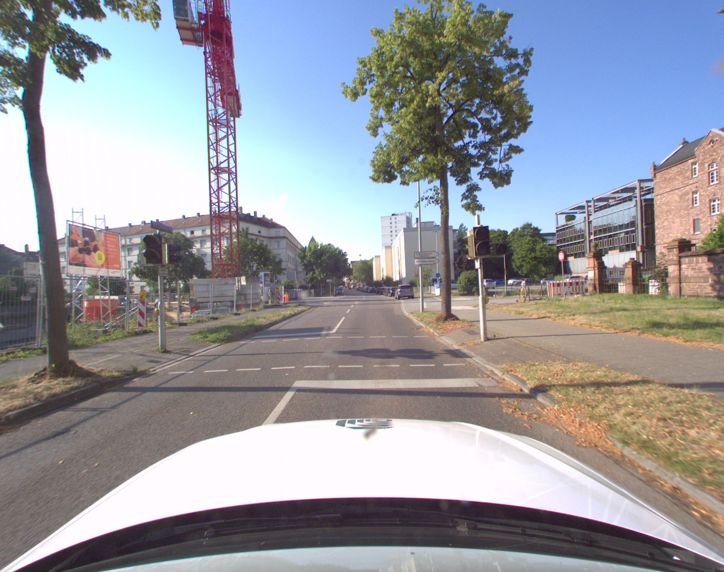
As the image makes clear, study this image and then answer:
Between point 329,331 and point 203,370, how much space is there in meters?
5.75

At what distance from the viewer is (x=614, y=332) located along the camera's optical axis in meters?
8.50

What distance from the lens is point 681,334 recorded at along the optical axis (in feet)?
24.0

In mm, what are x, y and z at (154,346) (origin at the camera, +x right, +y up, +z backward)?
(-5833, -1678, -9608)

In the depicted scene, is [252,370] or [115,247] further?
[115,247]

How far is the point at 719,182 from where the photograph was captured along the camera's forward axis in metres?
44.3

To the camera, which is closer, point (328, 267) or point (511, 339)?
point (511, 339)

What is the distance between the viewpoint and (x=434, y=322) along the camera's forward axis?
12830 mm

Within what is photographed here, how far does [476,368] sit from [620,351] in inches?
109

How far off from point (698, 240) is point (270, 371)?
6407 centimetres

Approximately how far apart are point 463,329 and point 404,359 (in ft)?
14.0

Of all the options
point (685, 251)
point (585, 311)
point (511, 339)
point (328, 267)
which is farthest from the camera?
point (328, 267)

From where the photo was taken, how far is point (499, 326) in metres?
10.8

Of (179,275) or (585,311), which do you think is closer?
(585,311)

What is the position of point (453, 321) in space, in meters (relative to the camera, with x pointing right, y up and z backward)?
(3.30, -1.26, -12.53)

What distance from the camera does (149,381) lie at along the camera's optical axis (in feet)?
20.9

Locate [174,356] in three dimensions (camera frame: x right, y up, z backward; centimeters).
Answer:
(-481, -178, -880)

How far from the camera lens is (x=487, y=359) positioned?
710 cm

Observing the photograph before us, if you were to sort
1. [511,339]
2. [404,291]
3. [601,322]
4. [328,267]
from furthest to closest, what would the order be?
1. [328,267]
2. [404,291]
3. [601,322]
4. [511,339]

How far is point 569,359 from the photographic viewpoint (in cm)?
615

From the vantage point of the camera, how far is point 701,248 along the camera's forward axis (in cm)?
3932

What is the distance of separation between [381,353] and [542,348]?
11.3 feet

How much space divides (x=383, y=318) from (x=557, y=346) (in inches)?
395
